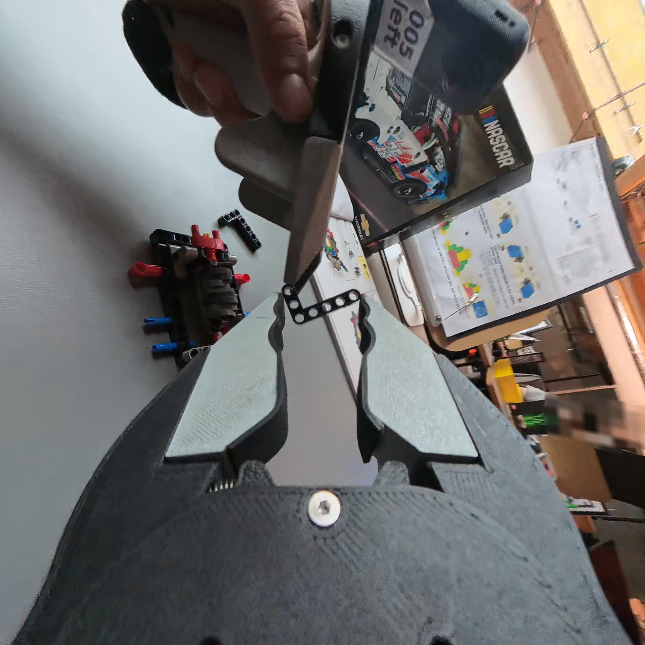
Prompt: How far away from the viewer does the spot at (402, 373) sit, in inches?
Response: Around 3.4 inches.

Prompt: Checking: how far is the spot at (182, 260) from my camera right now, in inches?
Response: 6.9 inches or so.

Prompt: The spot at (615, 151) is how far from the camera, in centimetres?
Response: 418.6 centimetres or so.

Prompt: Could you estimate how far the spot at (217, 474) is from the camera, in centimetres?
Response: About 6.0 centimetres.

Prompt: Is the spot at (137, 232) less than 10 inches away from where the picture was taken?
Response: yes

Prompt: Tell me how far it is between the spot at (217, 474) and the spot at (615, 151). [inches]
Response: Around 263.8 inches, point to point.

